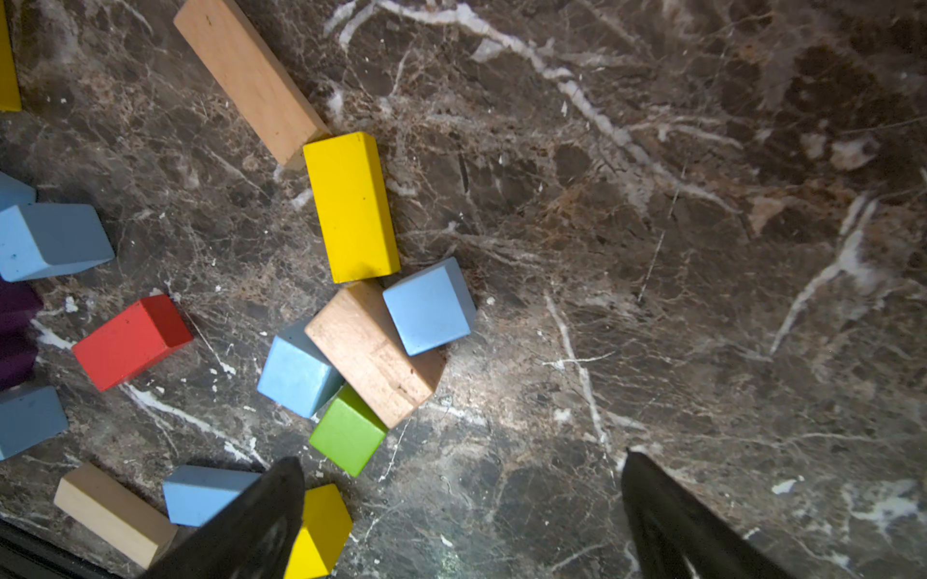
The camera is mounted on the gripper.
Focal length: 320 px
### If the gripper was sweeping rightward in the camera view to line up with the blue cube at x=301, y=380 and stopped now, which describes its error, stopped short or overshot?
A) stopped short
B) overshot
B) overshot

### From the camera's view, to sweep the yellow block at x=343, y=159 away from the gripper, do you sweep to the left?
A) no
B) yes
B) yes

